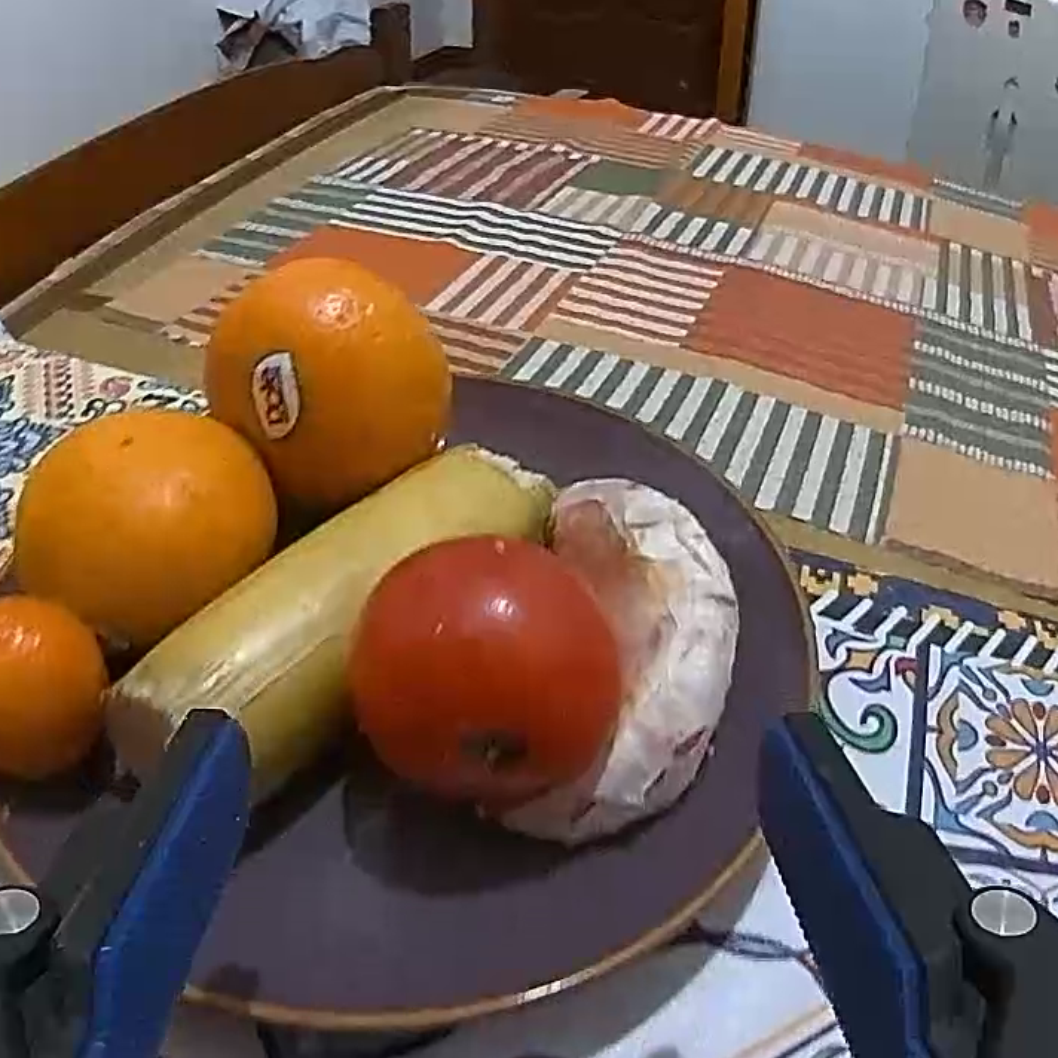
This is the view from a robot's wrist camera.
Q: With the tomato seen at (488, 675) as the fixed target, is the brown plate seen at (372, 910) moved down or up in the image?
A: up
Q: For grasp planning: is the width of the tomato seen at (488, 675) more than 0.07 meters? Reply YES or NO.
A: NO
